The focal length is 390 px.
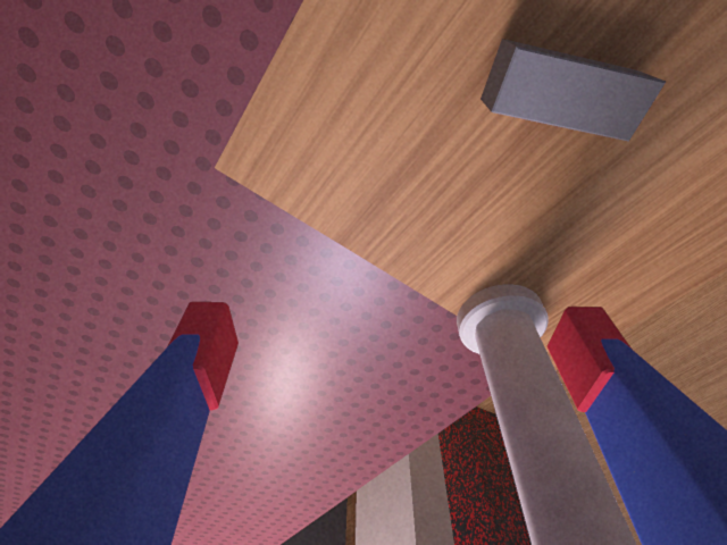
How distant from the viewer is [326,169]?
31.4cm

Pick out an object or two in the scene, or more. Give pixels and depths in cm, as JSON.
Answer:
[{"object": "block", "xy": [568, 91], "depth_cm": 24.4}]

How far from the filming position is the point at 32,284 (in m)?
0.395

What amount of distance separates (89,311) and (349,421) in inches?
13.81

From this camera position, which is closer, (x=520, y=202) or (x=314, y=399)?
(x=520, y=202)

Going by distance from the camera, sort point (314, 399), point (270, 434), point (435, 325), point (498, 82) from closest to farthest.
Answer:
point (498, 82)
point (435, 325)
point (314, 399)
point (270, 434)

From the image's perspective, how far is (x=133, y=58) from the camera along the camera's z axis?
26.6cm

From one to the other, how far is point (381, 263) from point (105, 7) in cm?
27.5

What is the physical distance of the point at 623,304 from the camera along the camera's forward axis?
403mm

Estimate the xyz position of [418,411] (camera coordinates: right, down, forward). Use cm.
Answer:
(7.6, 19.2, 53.1)

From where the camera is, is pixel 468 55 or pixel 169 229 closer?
pixel 468 55

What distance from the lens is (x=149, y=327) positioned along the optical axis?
1.421 feet

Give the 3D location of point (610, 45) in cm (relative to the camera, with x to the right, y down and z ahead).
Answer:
(16.5, -15.2, 25.8)

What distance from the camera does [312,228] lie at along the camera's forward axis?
35.0cm

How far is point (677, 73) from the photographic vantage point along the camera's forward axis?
268 millimetres

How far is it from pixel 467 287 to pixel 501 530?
161.4 cm

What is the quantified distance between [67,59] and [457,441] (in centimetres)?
202.0

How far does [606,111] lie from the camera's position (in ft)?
0.824
